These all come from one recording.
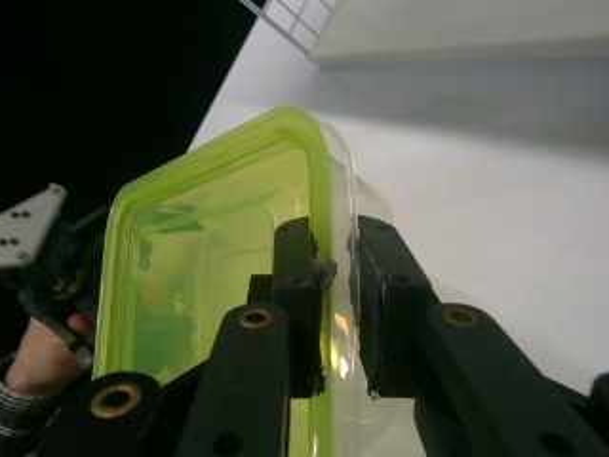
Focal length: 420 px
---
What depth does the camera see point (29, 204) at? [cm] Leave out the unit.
28.0
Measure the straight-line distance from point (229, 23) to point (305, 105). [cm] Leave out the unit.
91.5
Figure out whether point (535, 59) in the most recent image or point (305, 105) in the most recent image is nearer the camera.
point (535, 59) in the most recent image
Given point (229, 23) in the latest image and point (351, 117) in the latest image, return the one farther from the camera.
point (229, 23) in the latest image
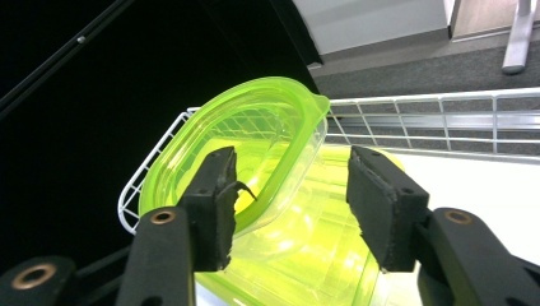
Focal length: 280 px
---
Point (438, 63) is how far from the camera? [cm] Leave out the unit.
137.1
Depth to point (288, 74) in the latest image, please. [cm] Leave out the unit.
157.5
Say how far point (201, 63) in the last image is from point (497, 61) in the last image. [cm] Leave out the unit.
133.0
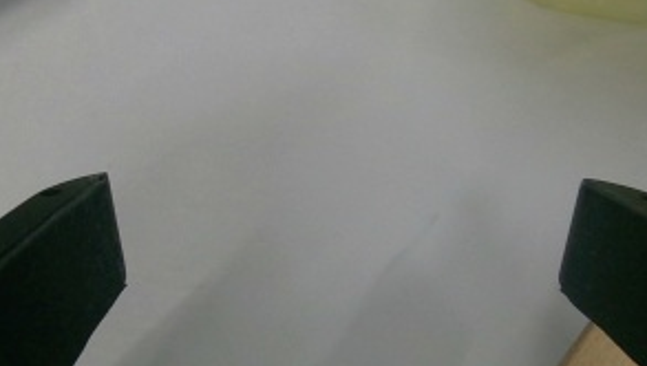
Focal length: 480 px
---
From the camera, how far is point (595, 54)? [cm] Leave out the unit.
16.7
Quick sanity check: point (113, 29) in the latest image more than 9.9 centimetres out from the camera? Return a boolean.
true
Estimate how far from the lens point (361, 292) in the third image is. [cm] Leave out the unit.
12.4
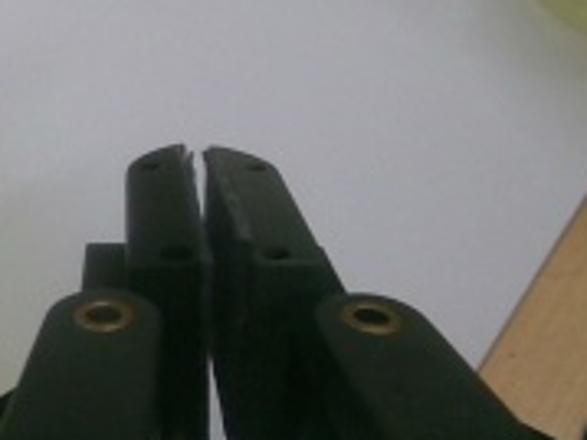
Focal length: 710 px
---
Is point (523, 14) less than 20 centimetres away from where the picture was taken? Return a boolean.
false
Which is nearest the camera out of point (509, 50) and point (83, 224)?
point (83, 224)
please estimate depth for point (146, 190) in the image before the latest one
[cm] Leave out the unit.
13.8
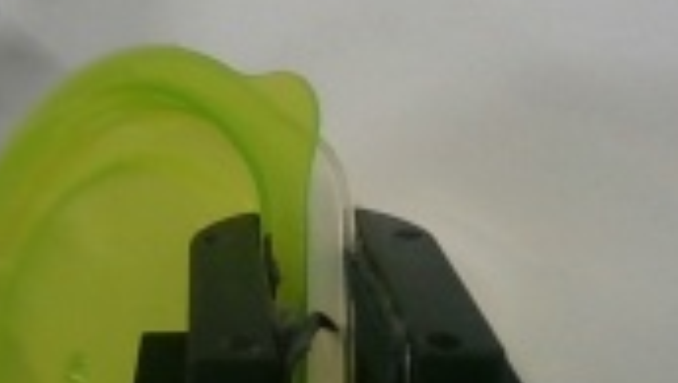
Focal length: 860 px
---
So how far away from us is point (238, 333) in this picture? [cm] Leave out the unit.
8.1
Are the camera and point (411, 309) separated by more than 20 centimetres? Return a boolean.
false
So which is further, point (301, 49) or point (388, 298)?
point (301, 49)
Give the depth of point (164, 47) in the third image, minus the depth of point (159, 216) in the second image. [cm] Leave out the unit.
9.7
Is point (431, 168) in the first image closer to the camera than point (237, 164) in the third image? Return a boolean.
false
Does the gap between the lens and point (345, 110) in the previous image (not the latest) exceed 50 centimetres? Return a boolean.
false
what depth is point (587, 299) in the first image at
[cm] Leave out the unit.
14.4
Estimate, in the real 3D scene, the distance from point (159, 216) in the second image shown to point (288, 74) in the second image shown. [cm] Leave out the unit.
158.0
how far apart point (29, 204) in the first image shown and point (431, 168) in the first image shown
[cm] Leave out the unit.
26.4
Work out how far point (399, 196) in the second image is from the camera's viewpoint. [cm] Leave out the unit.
7.0
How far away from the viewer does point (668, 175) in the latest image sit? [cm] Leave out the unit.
15.4
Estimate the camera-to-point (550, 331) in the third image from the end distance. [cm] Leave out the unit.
11.9
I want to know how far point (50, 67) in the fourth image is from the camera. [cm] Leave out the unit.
18.6
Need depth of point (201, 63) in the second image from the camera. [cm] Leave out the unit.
131.5
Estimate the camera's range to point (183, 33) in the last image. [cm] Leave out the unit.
25.9
